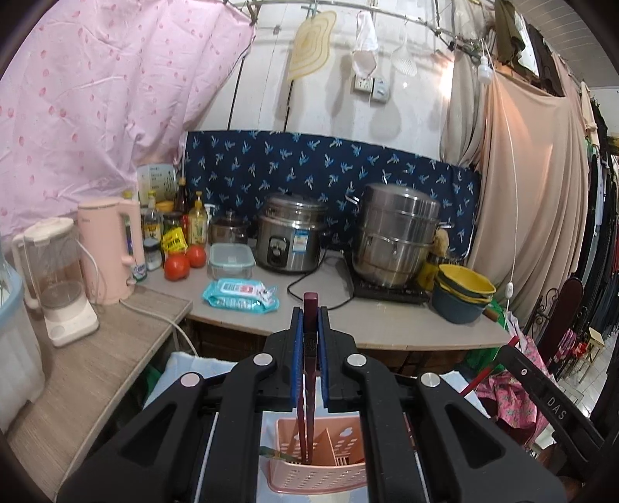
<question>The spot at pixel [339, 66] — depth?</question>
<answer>That's 36.1 inches.</answer>
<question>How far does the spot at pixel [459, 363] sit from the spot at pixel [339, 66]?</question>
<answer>The distance is about 57.0 inches.</answer>
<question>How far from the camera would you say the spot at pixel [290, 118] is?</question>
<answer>Around 39.9 inches.</answer>
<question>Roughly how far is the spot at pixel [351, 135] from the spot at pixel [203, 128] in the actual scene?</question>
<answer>29.6 inches or so.</answer>
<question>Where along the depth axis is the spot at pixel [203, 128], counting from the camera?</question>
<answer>The spot at pixel [203, 128] sits about 40.0 inches away.</answer>
